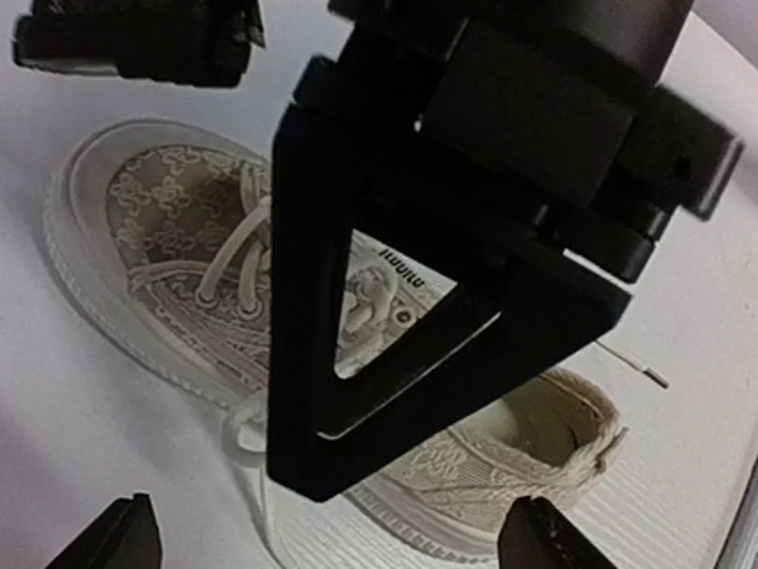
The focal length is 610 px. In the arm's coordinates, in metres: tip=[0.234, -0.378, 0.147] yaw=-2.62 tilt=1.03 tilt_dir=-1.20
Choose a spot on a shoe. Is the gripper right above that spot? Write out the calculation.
Shoe: pixel (157, 213)
Going straight down, the gripper lands at: (246, 546)
Gap right in the image: about -0.048 m
Gap up in the image: about 0.120 m
Image right, in the arm's axes = (cos(yaw), sin(yaw)) = (cos(-2.62), sin(-2.62)) = (-0.867, -0.498)
Image up, in the arm's axes = (-sin(yaw), cos(yaw)) = (0.498, -0.867)
Move = gap right * image right + gap up * image up = -0.048 * (-0.867, -0.498) + 0.120 * (0.498, -0.867) = (0.101, -0.080) m
New position = tip + move = (0.234, -0.378) + (0.101, -0.080) = (0.335, -0.458) m
Length of the move = sqrt(0.101^2 + (-0.080)^2) = 0.129 m
Lined up (within 0.02 m)? 0.129 >= 0.02, so no
